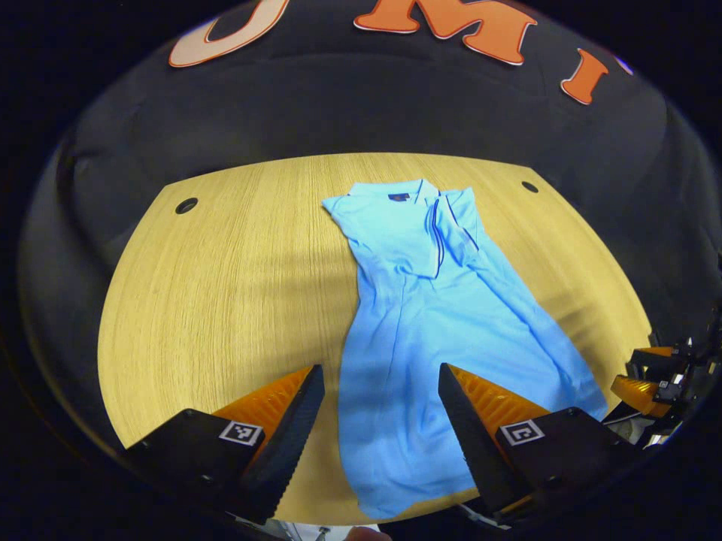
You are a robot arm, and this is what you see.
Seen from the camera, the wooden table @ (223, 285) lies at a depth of 29 cm.
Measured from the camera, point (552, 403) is 18 cm away.
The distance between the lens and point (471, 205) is 39 cm.
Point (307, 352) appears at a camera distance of 24 cm.
